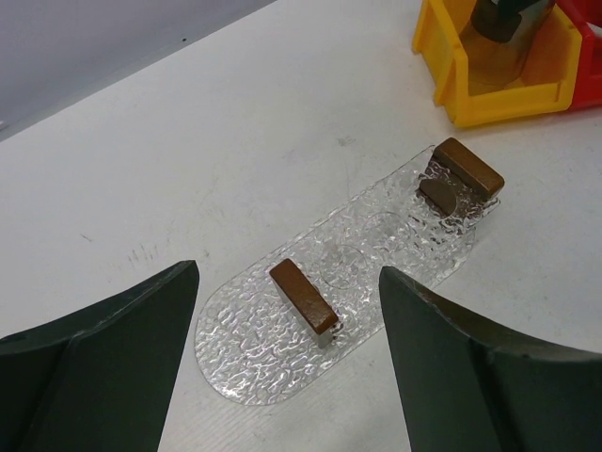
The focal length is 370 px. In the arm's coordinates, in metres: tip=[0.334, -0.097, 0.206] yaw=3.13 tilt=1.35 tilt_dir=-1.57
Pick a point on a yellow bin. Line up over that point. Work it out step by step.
Yellow bin: pixel (544, 88)
Spot straight below the gripper: (310, 349)
Error right in the picture: about 0.239 m
Error up in the picture: about 0.245 m
Picture right, in the arm's axes = (cos(yaw), sin(yaw)) = (cos(3.13), sin(3.13)) = (-1.000, 0.012)
Picture up, in the arm's axes = (-sin(yaw), cos(yaw)) = (-0.012, -1.000)
Move = error right * picture right + error up * picture up = 0.239 * (-1.000, 0.012) + 0.245 * (-0.012, -1.000) = (-0.242, -0.242) m
Target = tip + move = (0.334, -0.097) + (-0.242, -0.242) = (0.092, -0.339) m
Distance to move = sqrt((-0.242)^2 + (-0.242)^2) = 0.342 m
Lined up already (within 0.02 m)? 0.342 >= 0.02, so no
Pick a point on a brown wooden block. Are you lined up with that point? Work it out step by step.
Brown wooden block: pixel (452, 154)
Spot straight below the gripper: (310, 349)
Error right in the picture: about 0.119 m
Error up in the picture: about 0.138 m
Picture right, in the arm's axes = (cos(yaw), sin(yaw)) = (cos(3.13), sin(3.13)) = (-1.000, 0.012)
Picture up, in the arm's axes = (-sin(yaw), cos(yaw)) = (-0.012, -1.000)
Move = error right * picture right + error up * picture up = 0.119 * (-1.000, 0.012) + 0.138 * (-0.012, -1.000) = (-0.121, -0.137) m
Target = tip + move = (0.334, -0.097) + (-0.121, -0.137) = (0.213, -0.234) m
Distance to move = sqrt((-0.121)^2 + (-0.137)^2) = 0.183 m
Lined up (within 0.02 m)? 0.183 >= 0.02, so no
